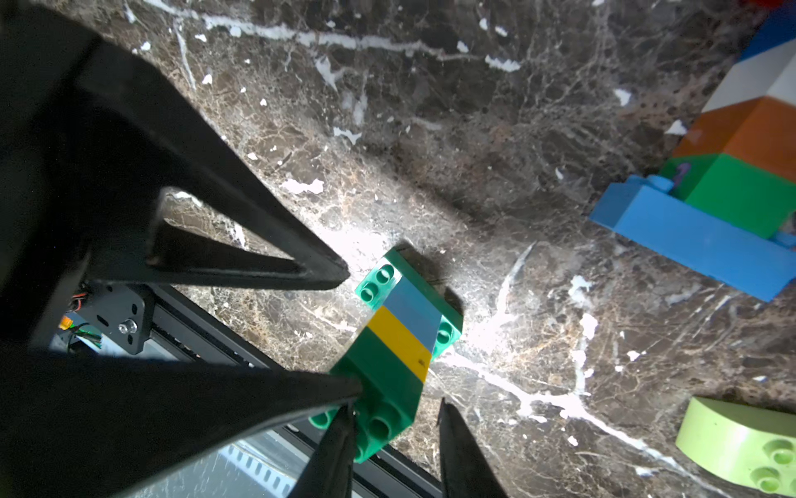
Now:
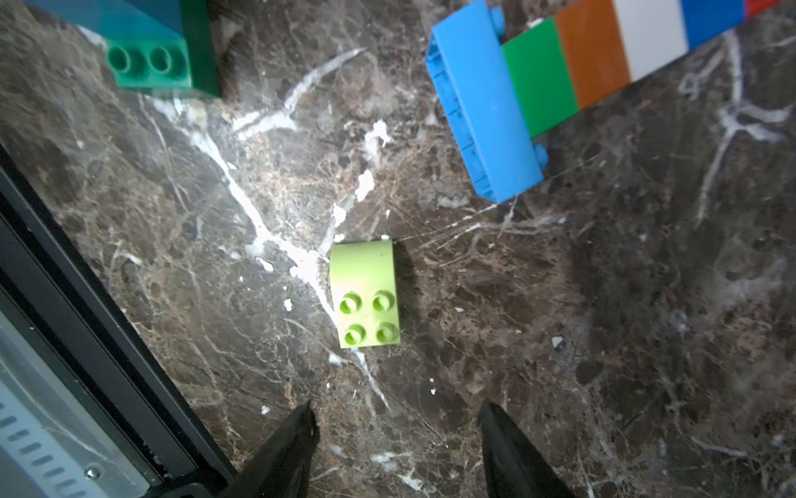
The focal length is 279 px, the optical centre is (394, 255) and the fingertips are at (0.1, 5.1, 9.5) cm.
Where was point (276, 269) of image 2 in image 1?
[549, 418]
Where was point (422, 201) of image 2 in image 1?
[650, 309]
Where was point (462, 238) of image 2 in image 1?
[715, 316]
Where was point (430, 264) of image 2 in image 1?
[694, 354]
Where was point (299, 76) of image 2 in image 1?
[497, 286]
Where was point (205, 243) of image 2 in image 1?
[487, 422]
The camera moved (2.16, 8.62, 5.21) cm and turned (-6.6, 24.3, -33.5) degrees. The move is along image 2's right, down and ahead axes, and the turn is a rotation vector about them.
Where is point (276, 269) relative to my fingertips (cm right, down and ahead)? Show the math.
Same point in image 1: (549, 418)
Lens distortion: small, but non-square pixels can throw off triangulation
Depth ≈ 15.5 cm
Right of the camera = (x - centre x) · depth / focal length = (276 - 394) · 15.5 / 279 = -6.6 cm
Down from the camera = (y - centre y) · depth / focal length = (269 - 255) · 15.5 / 279 = 0.8 cm
Offset = (right, down, depth) - fingertips = (-6.6, 0.8, 15.5) - (0.1, 5.1, 9.5) = (-6.7, -4.3, 6.0) cm
Between the fingers? no
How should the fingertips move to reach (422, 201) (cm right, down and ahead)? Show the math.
Same point in image 1: (650, 309)
Lens distortion: small
Without the rotation = (650, 309) rotated by (6.6, -24.3, 33.5) degrees = (443, 343)
Disparity in y = 343 - 201 = 142 px
Pixels from centre = 343 - 255 = 88 px
Depth = (focal length · move down - pixels from centre · move ahead) / disparity = (279 · 8.62 - 88 · 5.21) / 142 = (2404.98 - 458.48) / 142 = 1946.5 / 142 = 13.7 cm
Right of the camera ≈ 1.4 cm
Down from the camera ≈ -2.5 cm
Offset = (right, down, depth) - fingertips = (1.4, -2.5, 13.7) - (0.1, 5.1, 9.5) = (1.3, -7.6, 4.2) cm
Between the fingers? no
